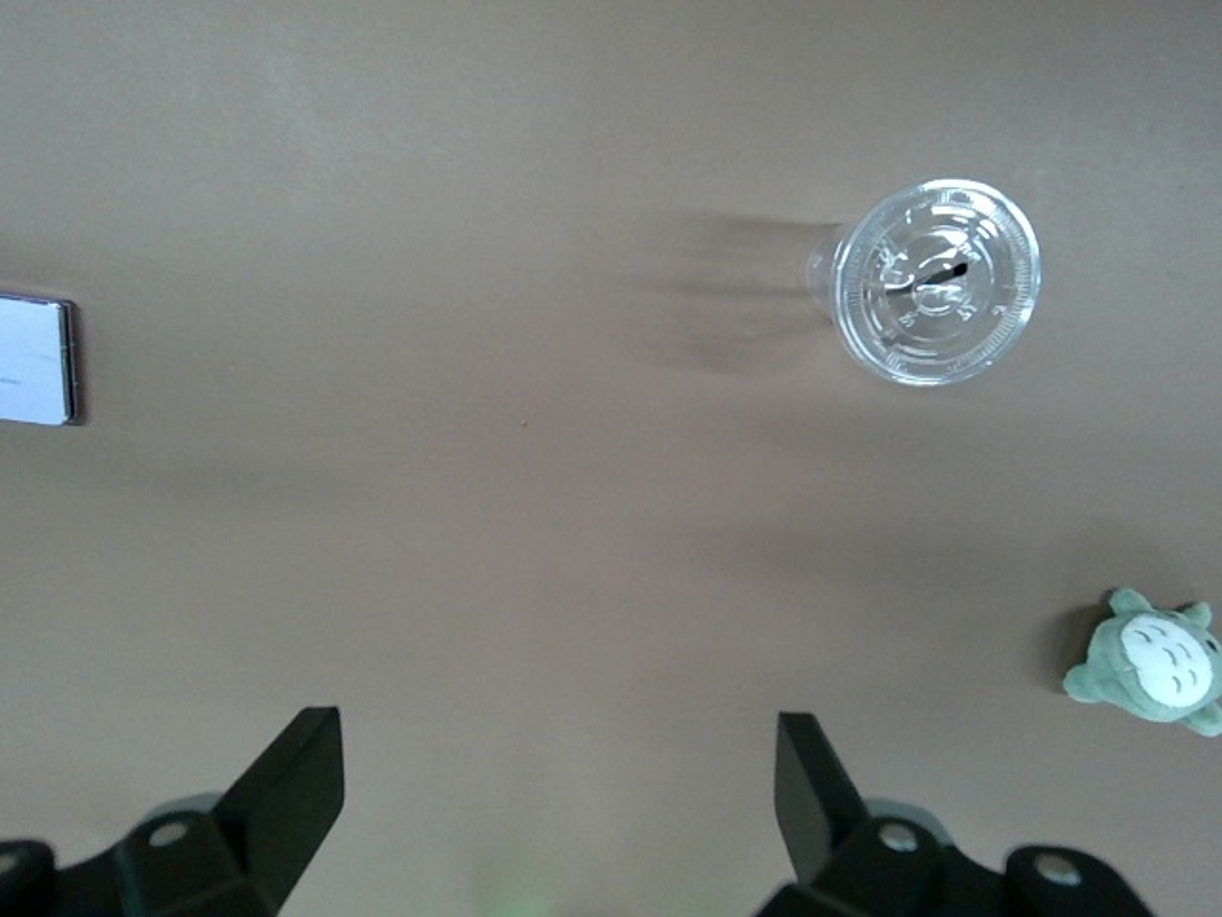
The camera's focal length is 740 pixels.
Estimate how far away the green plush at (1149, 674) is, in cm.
53.3
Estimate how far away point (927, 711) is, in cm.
58.8
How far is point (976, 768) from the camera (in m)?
0.604
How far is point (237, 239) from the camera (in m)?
0.484
